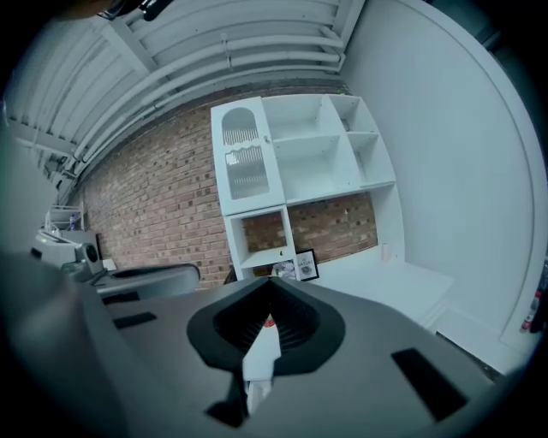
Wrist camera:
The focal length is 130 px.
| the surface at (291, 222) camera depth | 89.2cm |
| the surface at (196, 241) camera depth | 89.0cm |
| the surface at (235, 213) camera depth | 57.8cm |
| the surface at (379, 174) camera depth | 66.8cm |
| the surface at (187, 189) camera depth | 89.9cm |
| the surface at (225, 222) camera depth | 58.4cm |
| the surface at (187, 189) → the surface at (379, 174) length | 136.9cm |
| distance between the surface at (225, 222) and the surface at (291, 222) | 46.6cm |
